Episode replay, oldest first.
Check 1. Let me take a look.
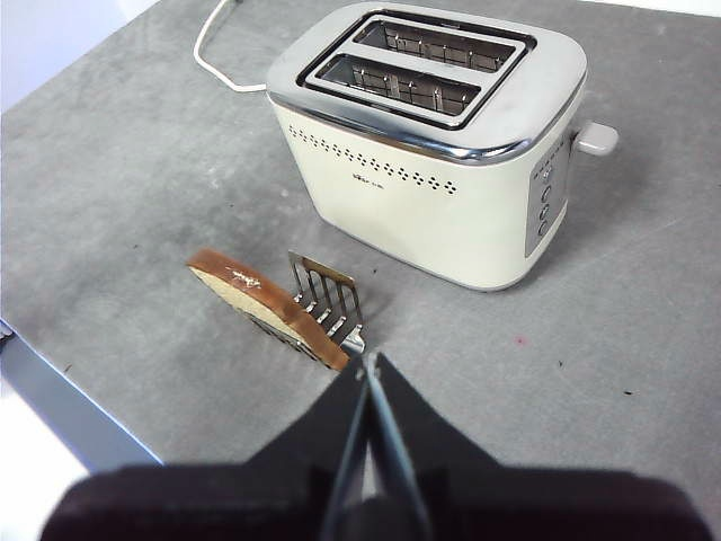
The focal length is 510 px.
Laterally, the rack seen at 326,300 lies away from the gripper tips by 4 centimeters left.
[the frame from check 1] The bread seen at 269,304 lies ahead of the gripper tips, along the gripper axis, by 21 centimeters.
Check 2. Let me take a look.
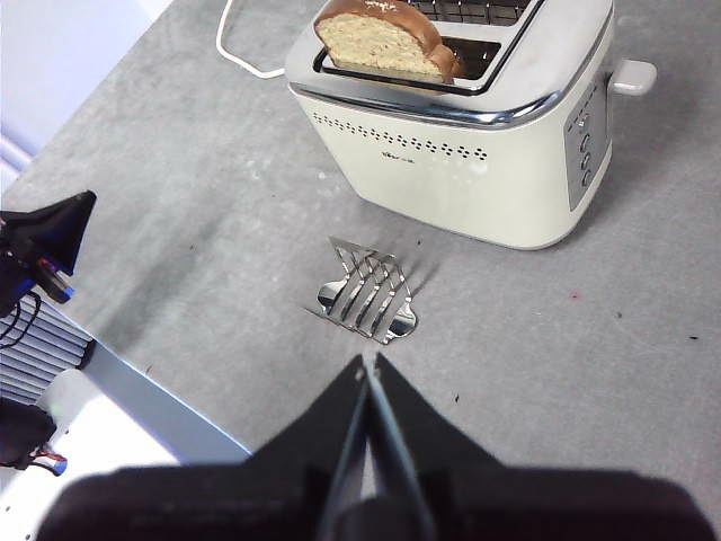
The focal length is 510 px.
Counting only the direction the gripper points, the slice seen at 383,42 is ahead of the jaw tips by 29 centimeters.
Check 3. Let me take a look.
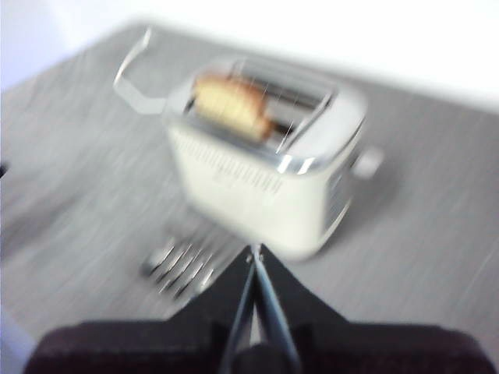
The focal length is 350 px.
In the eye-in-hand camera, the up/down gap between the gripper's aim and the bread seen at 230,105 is 1 centimeter up.
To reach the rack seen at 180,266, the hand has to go left.
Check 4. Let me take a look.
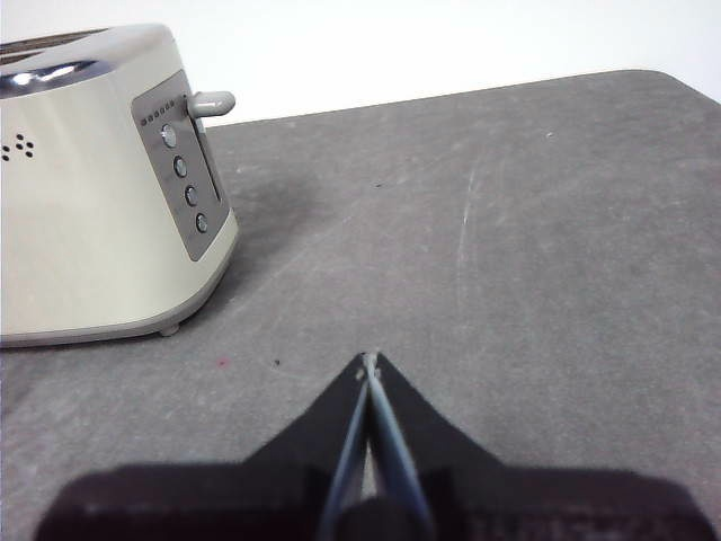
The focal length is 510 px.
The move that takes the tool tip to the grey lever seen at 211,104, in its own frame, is 11 centimeters left, 5 centimeters up and 26 centimeters forward.
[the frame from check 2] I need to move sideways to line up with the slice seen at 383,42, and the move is 1 centimeter right.
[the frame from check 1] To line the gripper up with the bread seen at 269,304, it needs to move 7 centimeters left.
